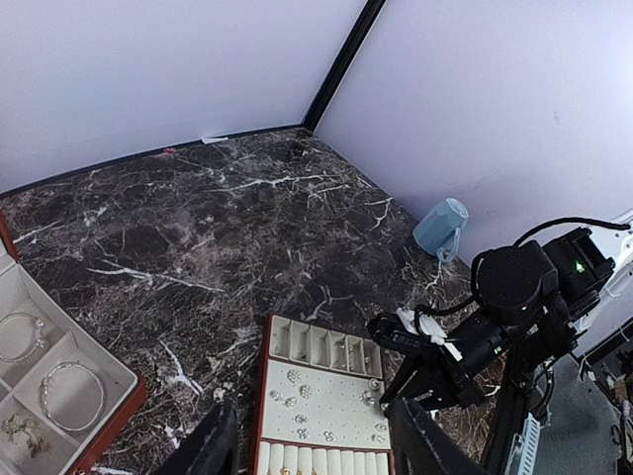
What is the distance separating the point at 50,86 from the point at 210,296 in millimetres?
351

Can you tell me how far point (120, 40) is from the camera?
360mm

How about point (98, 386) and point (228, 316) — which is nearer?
point (98, 386)

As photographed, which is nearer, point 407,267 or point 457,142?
point 407,267

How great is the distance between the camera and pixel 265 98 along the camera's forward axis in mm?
712

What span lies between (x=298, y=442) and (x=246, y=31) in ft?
2.046

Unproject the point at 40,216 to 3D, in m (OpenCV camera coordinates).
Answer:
(-0.347, -0.029, 0.344)

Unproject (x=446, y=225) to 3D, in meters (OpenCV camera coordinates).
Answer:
(0.277, -0.028, 0.643)

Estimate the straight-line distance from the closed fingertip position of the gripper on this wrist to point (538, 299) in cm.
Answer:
25.2

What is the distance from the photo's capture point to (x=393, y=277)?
574 millimetres

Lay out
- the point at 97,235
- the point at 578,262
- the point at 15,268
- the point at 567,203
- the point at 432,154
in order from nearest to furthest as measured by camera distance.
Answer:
the point at 15,268 < the point at 578,262 < the point at 97,235 < the point at 567,203 < the point at 432,154

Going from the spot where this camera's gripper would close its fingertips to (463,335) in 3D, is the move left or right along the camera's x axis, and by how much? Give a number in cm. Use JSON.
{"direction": "right", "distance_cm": 15.6}

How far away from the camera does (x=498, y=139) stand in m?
0.656

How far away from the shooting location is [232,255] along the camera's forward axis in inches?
17.88

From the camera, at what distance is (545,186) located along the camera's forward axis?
0.622m

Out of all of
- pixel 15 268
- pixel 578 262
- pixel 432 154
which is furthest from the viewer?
pixel 432 154

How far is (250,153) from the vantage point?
654 millimetres

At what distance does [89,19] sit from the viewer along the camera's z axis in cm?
30.1

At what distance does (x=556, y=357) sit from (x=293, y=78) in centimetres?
81.5

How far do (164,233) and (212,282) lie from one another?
97 mm

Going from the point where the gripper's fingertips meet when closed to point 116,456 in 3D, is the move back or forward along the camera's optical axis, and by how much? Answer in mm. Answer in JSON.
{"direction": "forward", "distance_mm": 131}

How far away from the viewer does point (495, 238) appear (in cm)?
73.4

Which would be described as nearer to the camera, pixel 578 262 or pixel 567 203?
pixel 578 262

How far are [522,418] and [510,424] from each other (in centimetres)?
4.4

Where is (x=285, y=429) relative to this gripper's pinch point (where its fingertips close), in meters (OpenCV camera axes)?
(-0.025, 0.131, 0.201)

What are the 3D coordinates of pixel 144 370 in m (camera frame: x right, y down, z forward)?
(-0.163, 0.131, 0.295)

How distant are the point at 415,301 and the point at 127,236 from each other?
461mm
